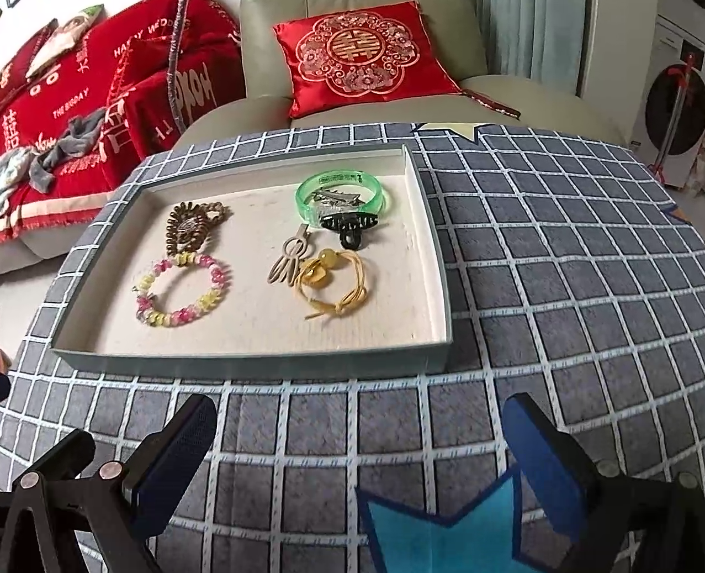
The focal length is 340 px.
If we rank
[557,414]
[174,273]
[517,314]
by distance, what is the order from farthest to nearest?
[174,273] > [517,314] > [557,414]

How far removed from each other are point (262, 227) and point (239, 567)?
0.821 ft

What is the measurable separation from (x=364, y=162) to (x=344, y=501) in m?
0.28

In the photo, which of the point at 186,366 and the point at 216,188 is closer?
the point at 186,366

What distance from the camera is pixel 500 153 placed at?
33.7cm

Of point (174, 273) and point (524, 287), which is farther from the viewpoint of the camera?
point (174, 273)

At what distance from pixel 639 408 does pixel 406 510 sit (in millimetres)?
159

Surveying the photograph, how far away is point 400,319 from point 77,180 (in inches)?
45.85

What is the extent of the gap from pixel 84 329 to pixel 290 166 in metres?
0.24

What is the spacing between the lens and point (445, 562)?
11.8 centimetres

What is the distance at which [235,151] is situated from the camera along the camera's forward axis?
1.340 ft

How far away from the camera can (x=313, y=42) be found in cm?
70.9

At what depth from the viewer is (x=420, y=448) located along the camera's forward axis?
6.27 inches

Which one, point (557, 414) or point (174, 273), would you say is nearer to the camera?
point (557, 414)

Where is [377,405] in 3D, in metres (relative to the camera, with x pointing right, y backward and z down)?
(0.014, -0.178, 0.065)

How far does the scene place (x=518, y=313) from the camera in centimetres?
20.5

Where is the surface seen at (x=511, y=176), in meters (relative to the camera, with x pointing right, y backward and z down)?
(0.161, -0.306, -0.113)

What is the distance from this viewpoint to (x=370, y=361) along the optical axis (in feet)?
0.56

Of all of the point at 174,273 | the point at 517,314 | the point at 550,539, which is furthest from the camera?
the point at 174,273

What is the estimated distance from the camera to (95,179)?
2.600 feet

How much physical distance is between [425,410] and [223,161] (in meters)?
0.38

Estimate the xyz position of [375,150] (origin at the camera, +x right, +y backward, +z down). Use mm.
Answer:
(21, -297, -126)

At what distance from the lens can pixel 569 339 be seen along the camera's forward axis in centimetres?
18.7
